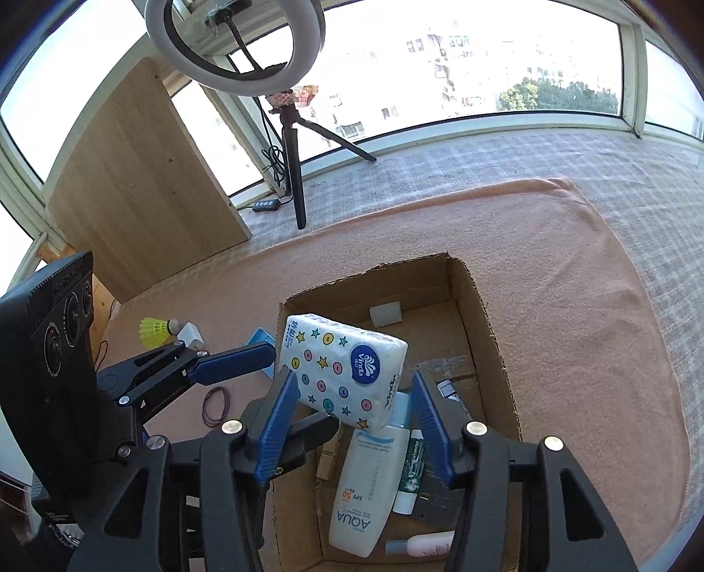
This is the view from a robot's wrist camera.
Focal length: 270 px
(1) From the camera's point of view, how much farther is the pink blanket near (550, 273) than the white AQUA sunscreen bottle near (370, 488)? Measure in mm. Just the number.
Solution: 66
(2) Is the wooden board near (140, 184) nearer the camera than the spot at (440, 124), or is it the reverse?
Solution: wooden board near (140, 184)
(3) Check whether the distance from the camera to the open cardboard box near (488, 325) is below 230 mm.
Solution: yep
